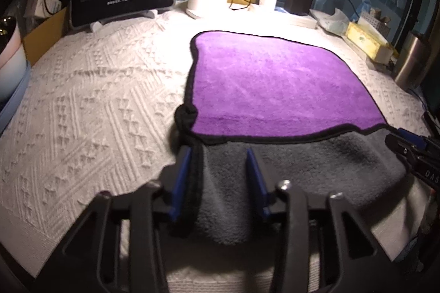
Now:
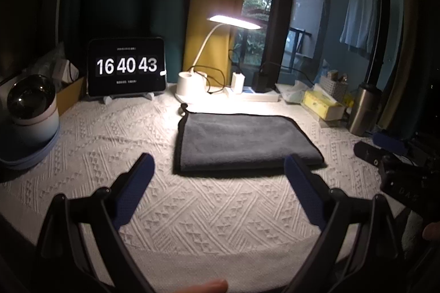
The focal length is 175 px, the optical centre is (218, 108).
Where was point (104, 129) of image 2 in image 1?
[84, 61]
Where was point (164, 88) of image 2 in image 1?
[171, 4]
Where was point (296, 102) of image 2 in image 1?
[336, 34]
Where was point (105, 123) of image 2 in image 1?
[87, 53]
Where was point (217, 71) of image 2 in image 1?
out of view
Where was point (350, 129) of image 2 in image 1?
[395, 79]
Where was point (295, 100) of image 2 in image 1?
[335, 30]
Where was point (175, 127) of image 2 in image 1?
[186, 47]
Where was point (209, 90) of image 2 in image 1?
[230, 6]
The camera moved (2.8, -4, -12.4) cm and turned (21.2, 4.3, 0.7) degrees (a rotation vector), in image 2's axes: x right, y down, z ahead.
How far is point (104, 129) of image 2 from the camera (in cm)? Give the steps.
Match in image 1: (84, 61)
Lens distortion: too large to triangulate
Estimated depth ~ 32.2 cm
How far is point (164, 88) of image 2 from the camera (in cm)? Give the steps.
Match in image 1: (171, 4)
Lens distortion: too large to triangulate
Estimated depth ~ 51.5 cm
